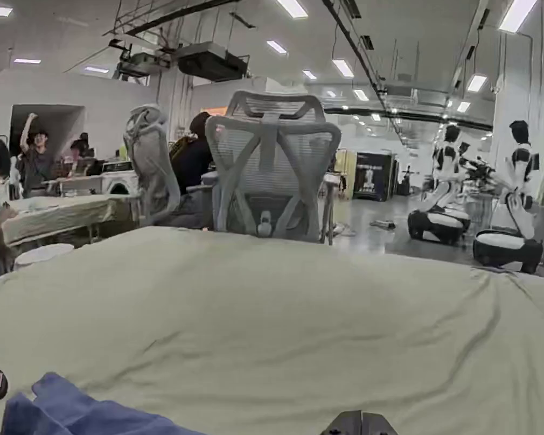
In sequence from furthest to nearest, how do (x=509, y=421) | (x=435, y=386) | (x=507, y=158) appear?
(x=507, y=158), (x=435, y=386), (x=509, y=421)

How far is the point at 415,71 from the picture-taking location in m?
6.827

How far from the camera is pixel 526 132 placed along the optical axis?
85.94 inches

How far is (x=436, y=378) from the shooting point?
13.36 inches

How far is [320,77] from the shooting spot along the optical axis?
7.586 metres

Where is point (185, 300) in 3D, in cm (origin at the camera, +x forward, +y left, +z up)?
(63.3, 19.2, -16.5)

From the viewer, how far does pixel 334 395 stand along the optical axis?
1.083ft

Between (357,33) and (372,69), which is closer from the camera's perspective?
(357,33)

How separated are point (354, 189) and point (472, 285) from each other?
6.488 m

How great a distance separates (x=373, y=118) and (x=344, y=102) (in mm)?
923

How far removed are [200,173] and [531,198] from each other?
295.7 centimetres

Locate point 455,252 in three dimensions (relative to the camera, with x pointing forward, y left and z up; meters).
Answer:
(2.909, -1.994, -0.337)

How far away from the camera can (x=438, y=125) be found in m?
6.608

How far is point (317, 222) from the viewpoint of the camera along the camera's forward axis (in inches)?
53.84

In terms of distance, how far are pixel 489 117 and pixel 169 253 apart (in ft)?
24.891

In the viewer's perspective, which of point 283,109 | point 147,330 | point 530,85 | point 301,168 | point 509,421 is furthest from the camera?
point 530,85

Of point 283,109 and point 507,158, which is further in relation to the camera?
point 507,158

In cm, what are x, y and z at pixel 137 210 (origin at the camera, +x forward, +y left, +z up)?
(186.9, 85.1, 7.4)

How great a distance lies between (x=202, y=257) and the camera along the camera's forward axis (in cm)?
94.6

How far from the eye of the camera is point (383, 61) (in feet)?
23.233

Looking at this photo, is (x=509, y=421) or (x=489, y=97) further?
(x=489, y=97)

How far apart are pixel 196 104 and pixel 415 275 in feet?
25.693

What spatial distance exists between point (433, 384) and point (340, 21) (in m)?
6.012
